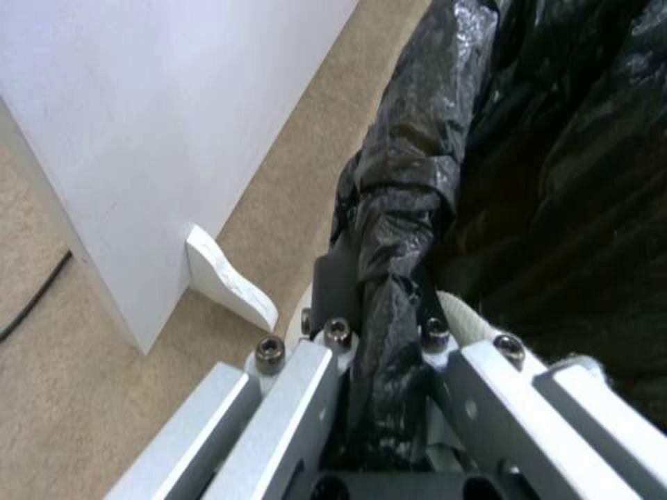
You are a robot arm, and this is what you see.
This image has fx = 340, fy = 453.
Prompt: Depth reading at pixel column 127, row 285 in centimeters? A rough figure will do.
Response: 35

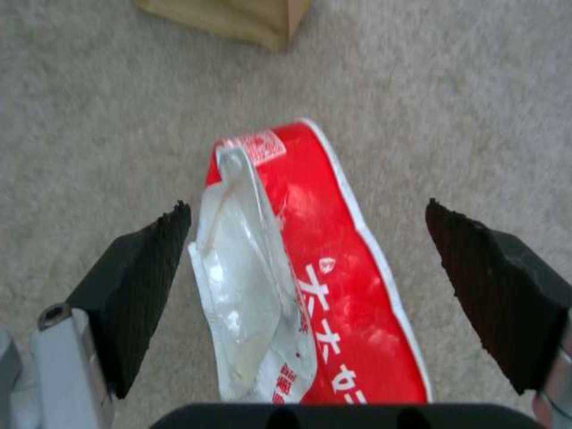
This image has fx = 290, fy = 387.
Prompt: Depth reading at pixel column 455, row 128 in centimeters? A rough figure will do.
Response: 25

